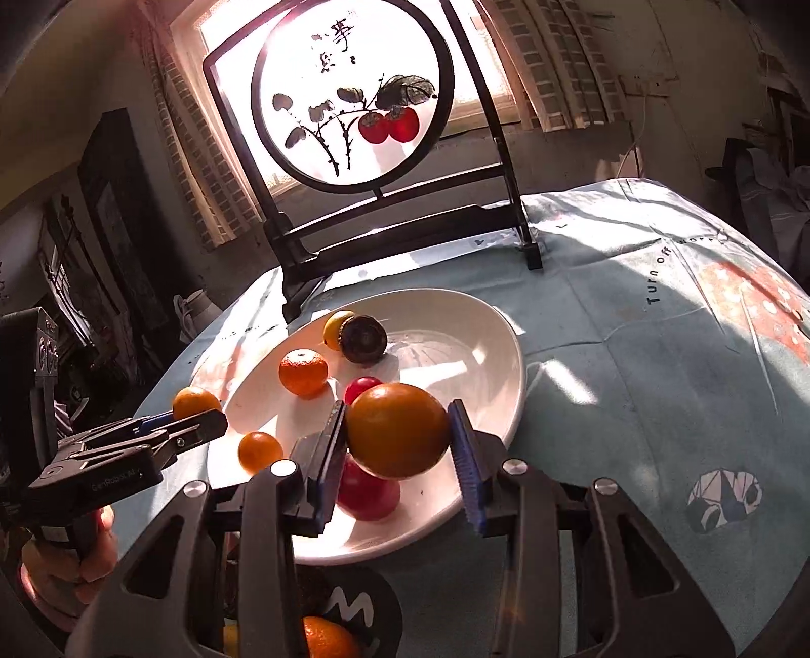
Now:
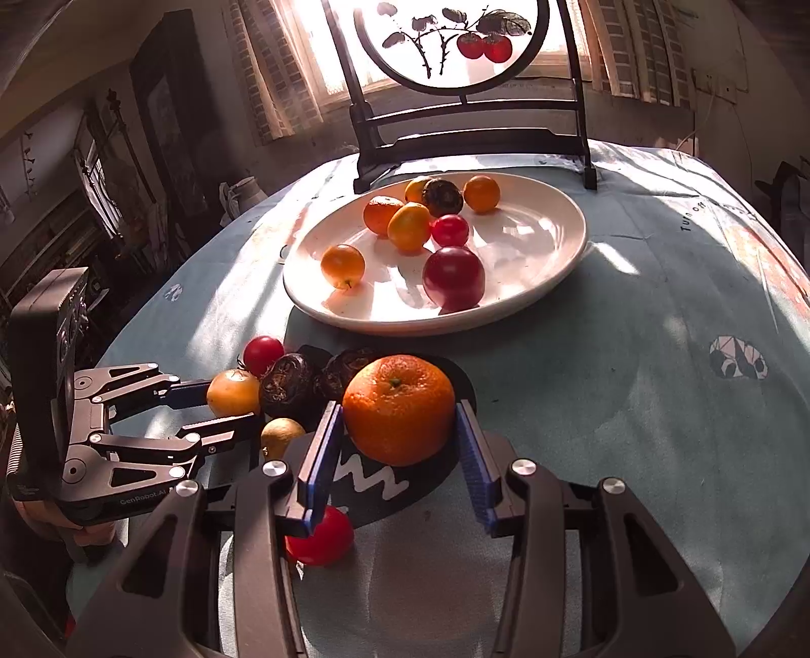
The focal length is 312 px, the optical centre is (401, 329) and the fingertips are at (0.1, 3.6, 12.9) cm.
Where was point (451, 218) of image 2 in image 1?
[363, 383]
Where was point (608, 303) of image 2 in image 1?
[560, 461]
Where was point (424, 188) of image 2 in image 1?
[340, 331]
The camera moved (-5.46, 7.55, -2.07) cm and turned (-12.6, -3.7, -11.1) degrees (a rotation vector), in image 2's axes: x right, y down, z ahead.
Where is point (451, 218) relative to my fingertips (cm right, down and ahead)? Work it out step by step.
Match in image 1: (363, 383)
Lens distortion: too large to triangulate
Depth ≈ 23.9 cm
Right of the camera ≈ 4.1 cm
Down from the camera ≈ -9.0 cm
From the fingertips = (right, down, depth) - fingertips = (4.1, -9.0, 23.9) - (0.1, 3.6, 12.9) = (4.0, -12.6, 11.0) cm
Is that point where the fingertips would close? no
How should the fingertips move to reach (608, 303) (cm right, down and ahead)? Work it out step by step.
Match in image 1: (560, 461)
Lens distortion: too large to triangulate
Depth ≈ 17.6 cm
Right of the camera ≈ 13.9 cm
Down from the camera ≈ -1.8 cm
From the fingertips = (right, down, depth) - fingertips = (13.9, -1.8, 17.6) - (0.1, 3.6, 12.9) = (13.8, -5.4, 4.7) cm
Is that point where the fingertips would close? no
